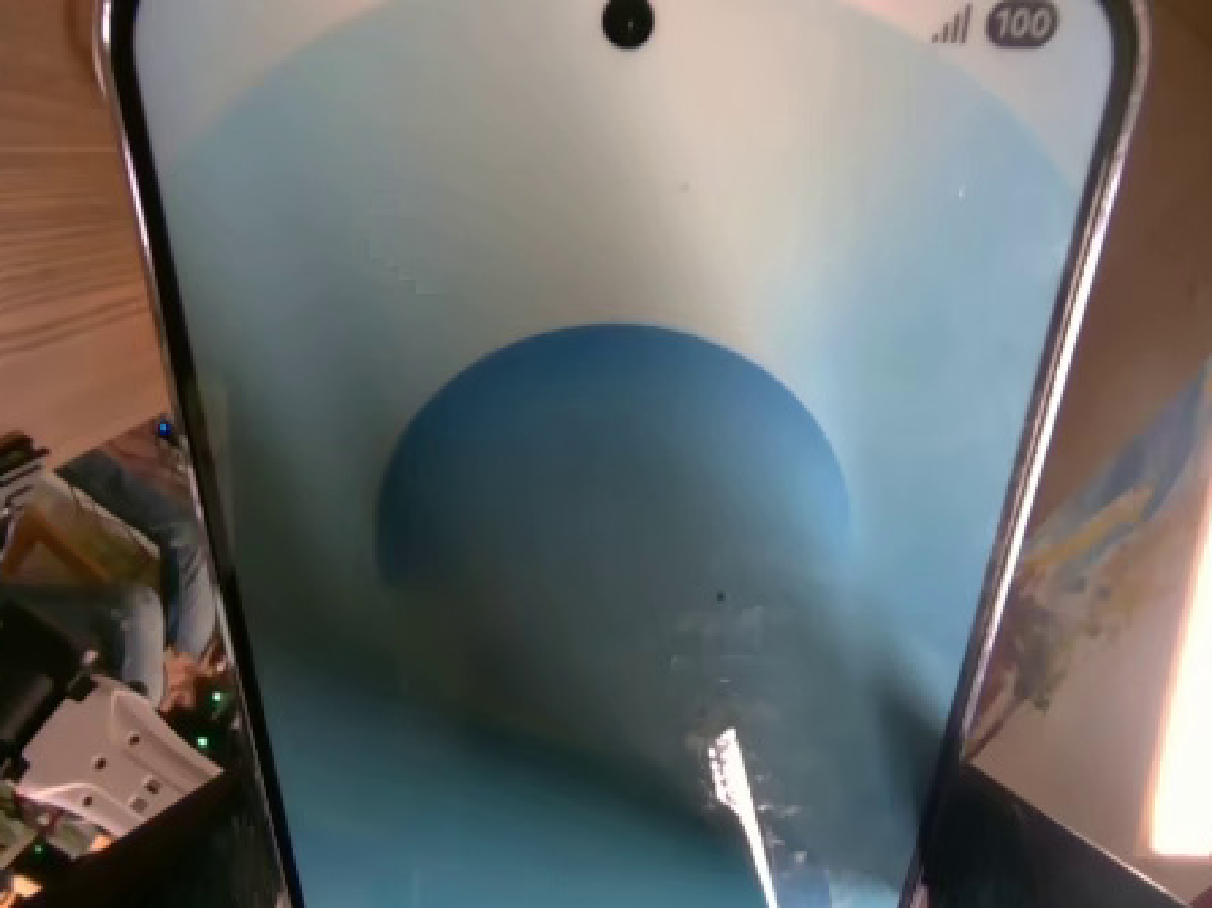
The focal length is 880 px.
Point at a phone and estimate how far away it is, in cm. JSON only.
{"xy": [620, 267], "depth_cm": 6.9}
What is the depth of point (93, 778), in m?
0.44
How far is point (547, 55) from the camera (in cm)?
6.2
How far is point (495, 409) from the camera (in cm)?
7.3
